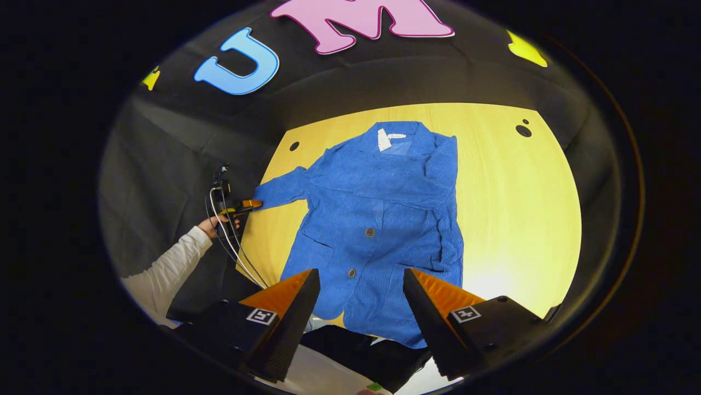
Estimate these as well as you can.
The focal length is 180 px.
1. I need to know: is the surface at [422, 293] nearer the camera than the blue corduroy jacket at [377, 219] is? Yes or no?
Yes
